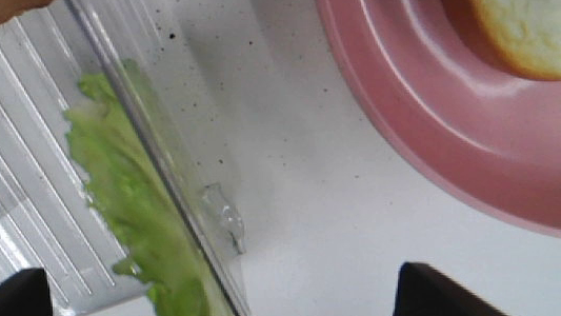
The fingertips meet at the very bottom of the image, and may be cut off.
The plate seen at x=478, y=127: does the gripper go up or down in its camera picture to point straight at it? up
What's the horizontal offset of the plate from the tool tip in this view? 8.6 cm to the right
How far should I advance the hand so its fingertips are level with the plate? 6.5 cm
